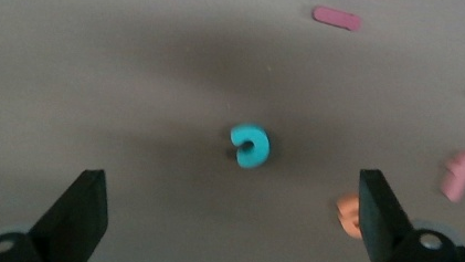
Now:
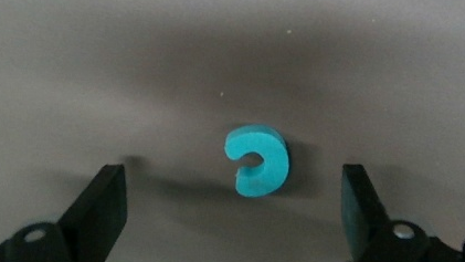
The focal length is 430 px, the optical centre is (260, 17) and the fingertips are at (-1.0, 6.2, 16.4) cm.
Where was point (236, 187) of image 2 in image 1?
[238, 161]
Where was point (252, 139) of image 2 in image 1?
[248, 133]
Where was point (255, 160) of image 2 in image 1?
[249, 145]
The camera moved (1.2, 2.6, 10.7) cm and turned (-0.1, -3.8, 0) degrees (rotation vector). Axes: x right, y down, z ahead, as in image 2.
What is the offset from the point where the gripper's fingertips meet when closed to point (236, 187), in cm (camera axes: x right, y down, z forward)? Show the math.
In image 1: (238, 161)
Lens distortion: small, but there's too little parallax to triangulate reliably
Depth ~ 15.6 cm
Right of the camera = (x - centre x) * depth / focal length = (236 - 260) * 15.6 / 430 = -0.9 cm
Down from the camera = (y - centre y) * depth / focal length = (187 - 17) * 15.6 / 430 = 6.2 cm
Offset = (right, down, depth) - fingertips = (-0.9, 6.2, 15.6) - (-1.0, 6.2, 16.4) = (0.1, 0.0, -0.8) cm
Between the fingers? yes
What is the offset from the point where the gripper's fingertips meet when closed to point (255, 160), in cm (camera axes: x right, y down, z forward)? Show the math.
In image 1: (249, 145)
Lens distortion: small, but there's too little parallax to triangulate reliably
Depth ~ 16.0 cm
Right of the camera = (x - centre x) * depth / focal length = (255 - 260) * 16.0 / 430 = -0.2 cm
Down from the camera = (y - centre y) * depth / focal length = (160 - 17) * 16.0 / 430 = 5.3 cm
Offset = (right, down, depth) - fingertips = (-0.2, 5.3, 16.0) - (-1.0, 6.2, 16.4) = (0.8, -0.9, -0.4) cm
Between the fingers? yes
